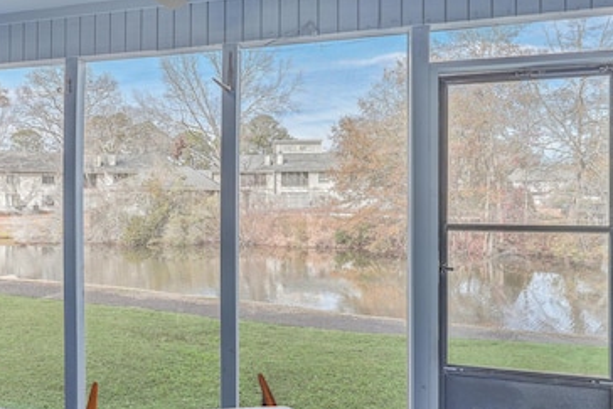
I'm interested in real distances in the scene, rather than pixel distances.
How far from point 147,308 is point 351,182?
1.98 metres

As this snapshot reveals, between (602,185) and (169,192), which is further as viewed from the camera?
(169,192)

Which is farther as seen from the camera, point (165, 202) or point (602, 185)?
point (165, 202)

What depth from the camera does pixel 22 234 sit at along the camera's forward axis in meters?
3.66

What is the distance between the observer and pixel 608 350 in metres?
2.51

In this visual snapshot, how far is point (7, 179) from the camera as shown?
11.7 ft

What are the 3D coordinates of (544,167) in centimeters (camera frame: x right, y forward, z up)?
(112, 250, 18)

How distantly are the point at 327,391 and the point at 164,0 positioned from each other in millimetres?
3008

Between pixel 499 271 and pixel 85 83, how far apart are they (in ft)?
8.52

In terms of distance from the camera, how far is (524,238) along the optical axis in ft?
8.26

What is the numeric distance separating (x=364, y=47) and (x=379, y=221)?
4.01 ft

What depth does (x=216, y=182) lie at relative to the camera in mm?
3459

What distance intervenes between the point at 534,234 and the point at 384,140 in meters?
1.29

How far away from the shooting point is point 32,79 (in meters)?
3.51

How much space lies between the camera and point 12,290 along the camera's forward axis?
382 cm

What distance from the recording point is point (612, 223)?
2.49m

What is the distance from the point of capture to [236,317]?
2729 millimetres

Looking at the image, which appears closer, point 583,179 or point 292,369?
point 583,179

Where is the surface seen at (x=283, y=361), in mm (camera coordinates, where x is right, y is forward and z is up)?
(-201, 3894, -1246)

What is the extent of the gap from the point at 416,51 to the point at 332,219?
1416mm

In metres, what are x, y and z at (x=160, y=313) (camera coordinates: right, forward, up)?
(-1.24, 3.98, -0.92)
